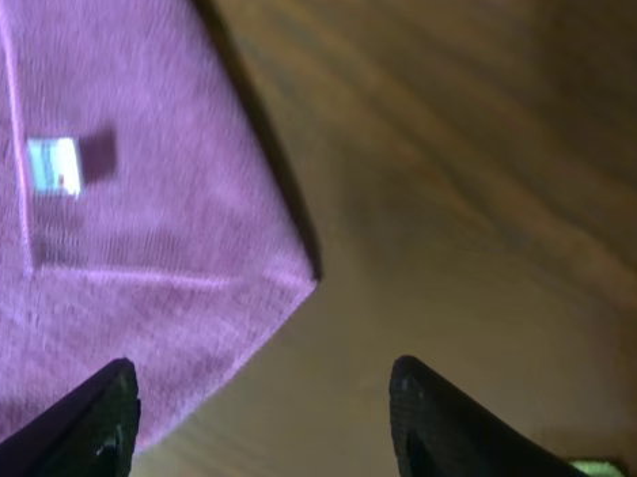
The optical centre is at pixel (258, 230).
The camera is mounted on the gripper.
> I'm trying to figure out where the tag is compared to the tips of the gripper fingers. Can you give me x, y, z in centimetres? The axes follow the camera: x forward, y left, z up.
[9.5, 8.8, 6.7]
